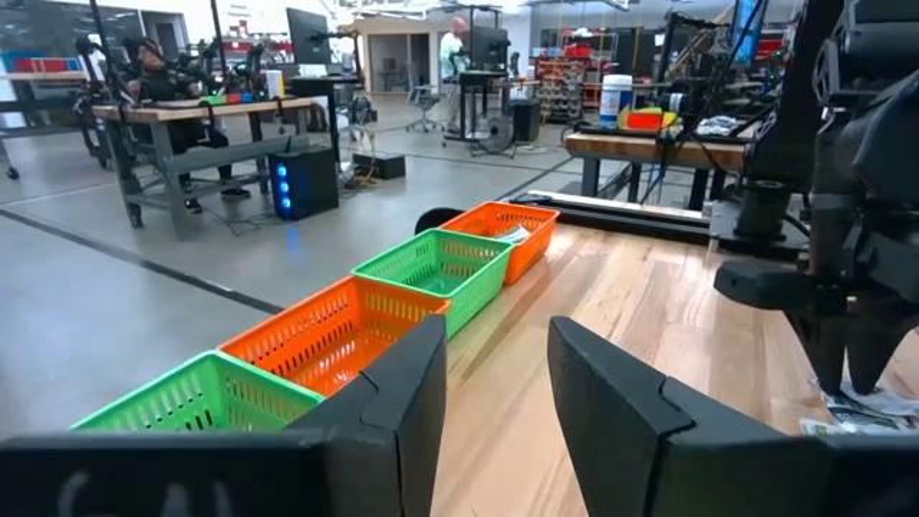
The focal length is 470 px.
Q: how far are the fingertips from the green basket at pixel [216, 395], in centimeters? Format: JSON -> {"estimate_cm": 28.9}
